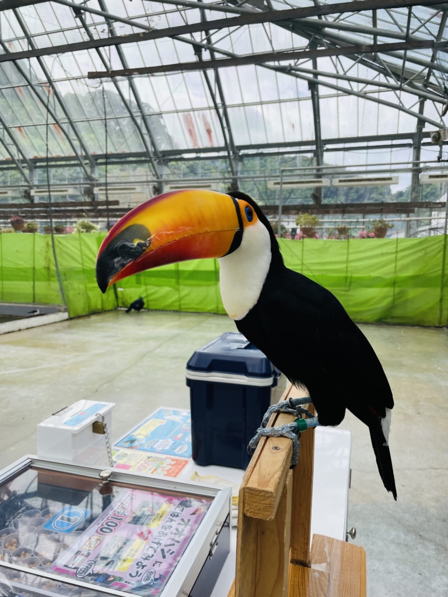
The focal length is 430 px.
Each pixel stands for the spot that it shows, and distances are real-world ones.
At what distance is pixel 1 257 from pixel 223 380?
6.79 metres

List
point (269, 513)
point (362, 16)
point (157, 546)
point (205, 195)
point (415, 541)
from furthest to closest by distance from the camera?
point (362, 16), point (415, 541), point (157, 546), point (205, 195), point (269, 513)

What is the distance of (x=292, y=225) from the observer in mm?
11055

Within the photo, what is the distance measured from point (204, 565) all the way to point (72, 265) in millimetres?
6991

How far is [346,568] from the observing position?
1249 millimetres

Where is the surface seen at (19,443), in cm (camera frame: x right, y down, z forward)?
(-136, 97, 287)

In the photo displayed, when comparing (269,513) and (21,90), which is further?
(21,90)

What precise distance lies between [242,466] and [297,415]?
1.21m

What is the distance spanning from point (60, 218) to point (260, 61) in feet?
21.6

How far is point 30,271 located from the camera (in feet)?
24.4

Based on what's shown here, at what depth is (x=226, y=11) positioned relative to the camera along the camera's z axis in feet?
23.6

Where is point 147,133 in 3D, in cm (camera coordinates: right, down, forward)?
(-200, -431, 1119)

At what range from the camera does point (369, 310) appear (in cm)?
719

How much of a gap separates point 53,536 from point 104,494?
7.7 inches

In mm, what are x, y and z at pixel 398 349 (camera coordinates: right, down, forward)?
(2199, 645, 5422)

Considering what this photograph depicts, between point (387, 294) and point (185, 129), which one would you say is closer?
point (387, 294)

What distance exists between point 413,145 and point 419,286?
4.37m

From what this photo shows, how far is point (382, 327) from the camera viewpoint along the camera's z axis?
684 cm

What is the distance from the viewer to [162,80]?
401 inches

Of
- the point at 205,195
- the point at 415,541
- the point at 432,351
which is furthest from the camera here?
the point at 432,351

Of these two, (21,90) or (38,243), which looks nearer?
(38,243)

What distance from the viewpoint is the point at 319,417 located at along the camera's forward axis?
1.10m

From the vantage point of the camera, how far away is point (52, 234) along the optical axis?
23.0ft
